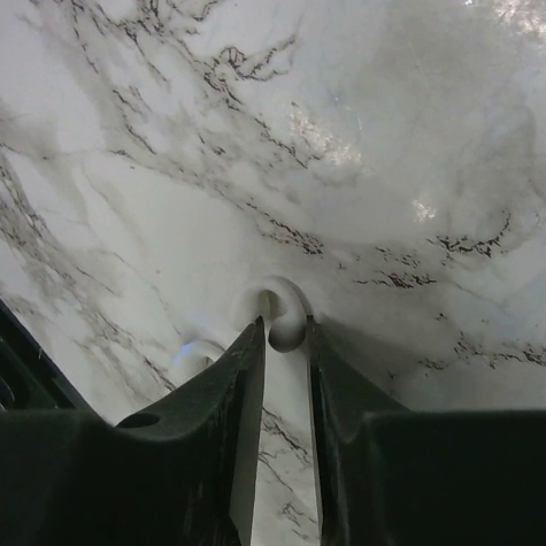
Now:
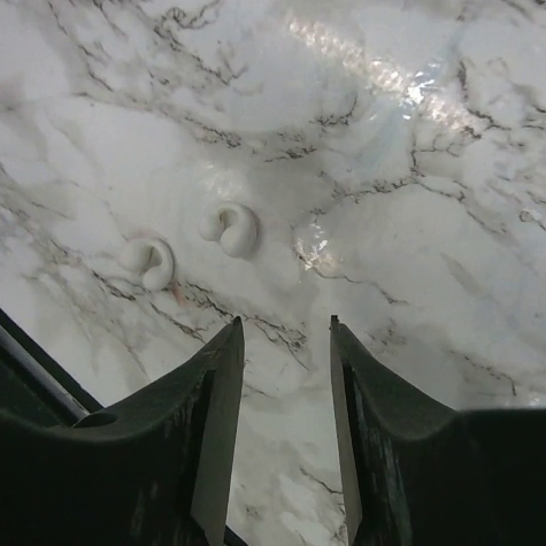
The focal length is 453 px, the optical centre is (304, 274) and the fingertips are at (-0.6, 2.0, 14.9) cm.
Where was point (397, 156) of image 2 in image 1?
out of view
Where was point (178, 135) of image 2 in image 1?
[238, 224]
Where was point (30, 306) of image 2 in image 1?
[85, 374]
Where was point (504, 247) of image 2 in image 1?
out of view
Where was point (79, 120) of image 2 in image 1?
[119, 183]
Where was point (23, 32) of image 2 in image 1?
[50, 66]
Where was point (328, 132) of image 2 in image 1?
[456, 261]
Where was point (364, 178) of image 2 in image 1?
[510, 337]
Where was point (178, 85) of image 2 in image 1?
[237, 158]
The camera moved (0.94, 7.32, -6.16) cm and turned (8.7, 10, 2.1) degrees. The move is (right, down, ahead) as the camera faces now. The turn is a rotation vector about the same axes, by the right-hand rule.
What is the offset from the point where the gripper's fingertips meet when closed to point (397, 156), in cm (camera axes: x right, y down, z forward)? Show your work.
In image 1: out of view, so can't triangulate
Depth ≈ 17.9 cm
Right of the camera = (x - centre x) × depth / focal length = (397 - 304) × 17.9 / 453 = 3.7 cm
Down from the camera = (y - centre y) × depth / focal length = (156 - 274) × 17.9 / 453 = -4.7 cm
Offset = (right, down, depth) - fingertips = (3.7, -4.7, 17.9) - (-0.6, 2.0, 14.9) = (4.3, -6.7, 3.0) cm
If I closed now, would that point be between the fingertips? no
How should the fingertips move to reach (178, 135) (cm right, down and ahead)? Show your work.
In image 1: (238, 224)
Lens distortion: small
With the camera's turn undone = (238, 224) rotated by (-8.7, -10, -2.1) degrees = (154, 297)
Parallax in y = 297 - 135 = 162 px
Pixels from centre = 297 - 274 = 23 px
Depth = (focal length × move down - pixels from centre × move ahead) / parallax = (453 × 7.32 - 23 × (-6.16)) / 162 = (3315.96 - (-141.68)) / 162 = 3457.64 / 162 = 21.3 cm
Right of the camera = (x - centre x) × depth / focal length = (178 - 304) × 21.3 / 453 = -5.9 cm
Down from the camera = (y - centre y) × depth / focal length = (135 - 274) × 21.3 / 453 = -6.5 cm
Offset = (right, down, depth) - fingertips = (-5.9, -6.5, 21.3) - (-0.6, 2.0, 14.9) = (-5.3, -8.5, 6.4) cm
If I closed now, would that point be between the fingertips? no
